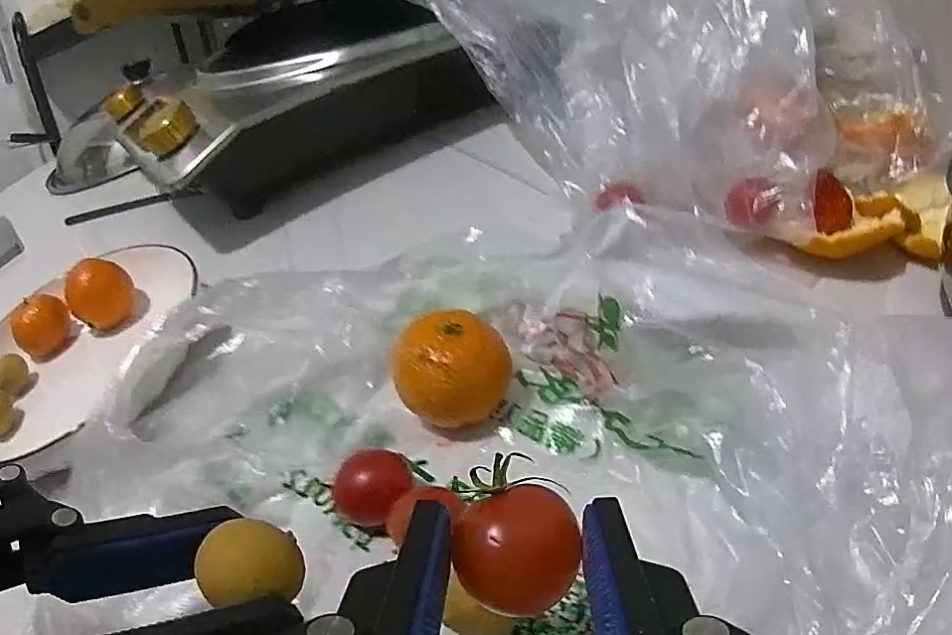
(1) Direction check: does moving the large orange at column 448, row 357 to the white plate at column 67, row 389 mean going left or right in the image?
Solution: Left.
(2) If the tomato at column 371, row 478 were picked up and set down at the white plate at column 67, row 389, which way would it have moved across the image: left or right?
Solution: Left.
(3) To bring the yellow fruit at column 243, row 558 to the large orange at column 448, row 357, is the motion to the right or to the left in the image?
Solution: Right.
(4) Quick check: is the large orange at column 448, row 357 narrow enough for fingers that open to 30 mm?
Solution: No.
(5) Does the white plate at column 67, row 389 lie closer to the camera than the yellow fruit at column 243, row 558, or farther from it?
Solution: Farther.
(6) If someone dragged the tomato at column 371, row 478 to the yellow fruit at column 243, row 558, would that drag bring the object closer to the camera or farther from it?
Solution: Closer.
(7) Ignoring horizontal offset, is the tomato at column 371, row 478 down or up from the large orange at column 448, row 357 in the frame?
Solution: Down.
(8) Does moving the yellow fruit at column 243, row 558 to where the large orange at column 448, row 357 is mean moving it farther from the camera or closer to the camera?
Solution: Farther.
